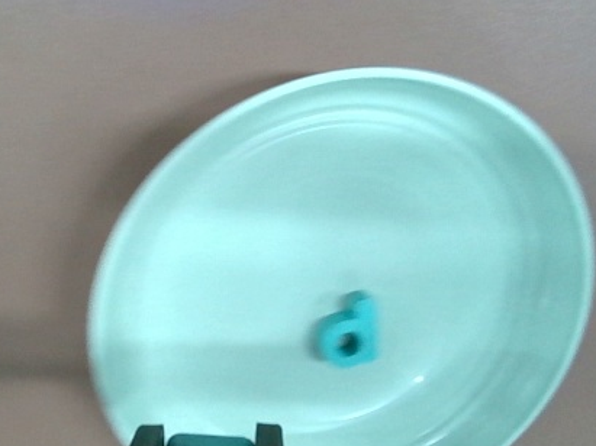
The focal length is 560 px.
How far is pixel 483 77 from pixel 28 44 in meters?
0.168

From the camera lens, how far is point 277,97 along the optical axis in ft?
0.617

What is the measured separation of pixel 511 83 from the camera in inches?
9.03

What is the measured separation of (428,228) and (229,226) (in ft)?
0.267

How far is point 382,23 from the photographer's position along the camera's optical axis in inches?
8.31

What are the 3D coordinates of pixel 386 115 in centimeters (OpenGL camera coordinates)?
(3.2, 3.9, -21.0)

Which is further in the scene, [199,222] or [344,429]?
[344,429]

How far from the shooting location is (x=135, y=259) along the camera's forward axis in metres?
0.199

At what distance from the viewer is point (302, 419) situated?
0.250 meters

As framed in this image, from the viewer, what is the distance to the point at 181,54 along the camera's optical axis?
0.198 metres

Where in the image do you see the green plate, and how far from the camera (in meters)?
(216, 283), 0.221 meters

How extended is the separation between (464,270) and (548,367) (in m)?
0.057

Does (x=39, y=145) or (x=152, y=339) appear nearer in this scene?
(x=39, y=145)

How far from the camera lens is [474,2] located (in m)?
0.216

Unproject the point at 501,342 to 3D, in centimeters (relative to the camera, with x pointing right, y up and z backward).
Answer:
(8.9, -5.3, -25.4)

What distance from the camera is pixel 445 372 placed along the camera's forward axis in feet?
0.846

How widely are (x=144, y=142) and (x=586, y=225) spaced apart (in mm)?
171

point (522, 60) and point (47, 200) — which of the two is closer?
point (47, 200)
